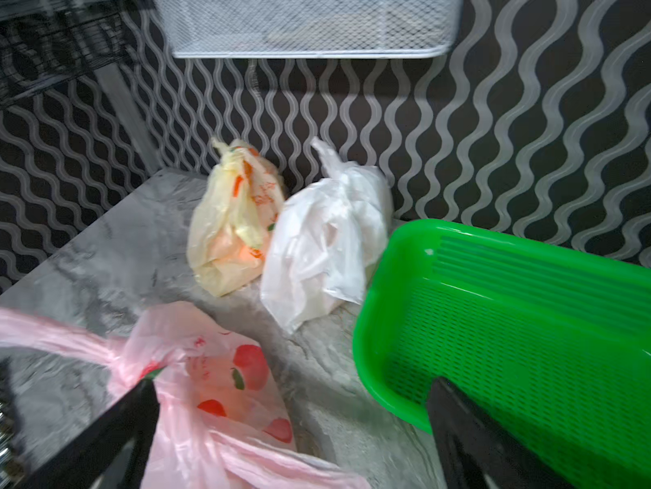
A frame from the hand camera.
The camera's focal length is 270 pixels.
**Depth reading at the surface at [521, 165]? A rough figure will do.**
About 48 centimetres.

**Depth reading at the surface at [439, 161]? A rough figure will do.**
About 51 centimetres.

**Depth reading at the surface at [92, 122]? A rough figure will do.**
About 63 centimetres.

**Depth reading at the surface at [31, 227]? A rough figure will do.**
About 56 centimetres.

